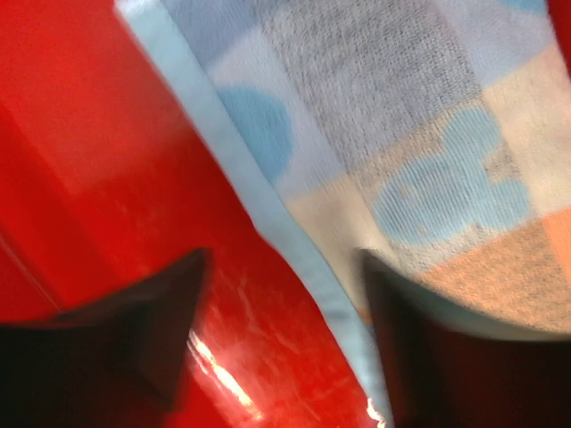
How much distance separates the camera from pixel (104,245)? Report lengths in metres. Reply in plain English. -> Pixel (104,245) is at a depth of 0.167 m.
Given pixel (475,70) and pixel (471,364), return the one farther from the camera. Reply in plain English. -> Comparing how far pixel (475,70) and pixel (471,364) are from the camera, the farther is pixel (475,70).
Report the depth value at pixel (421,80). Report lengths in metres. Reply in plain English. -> From the viewpoint of this photo, pixel (421,80) is 0.150 m away.
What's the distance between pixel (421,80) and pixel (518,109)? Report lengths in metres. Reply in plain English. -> The distance from pixel (421,80) to pixel (518,109) is 0.045 m.
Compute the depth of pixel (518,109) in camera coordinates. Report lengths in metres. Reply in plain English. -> The camera sees pixel (518,109) at a depth of 0.152 m.
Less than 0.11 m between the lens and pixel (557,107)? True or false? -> false
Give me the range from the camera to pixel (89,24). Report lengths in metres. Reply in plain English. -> The distance from the camera to pixel (89,24) is 0.149 m.
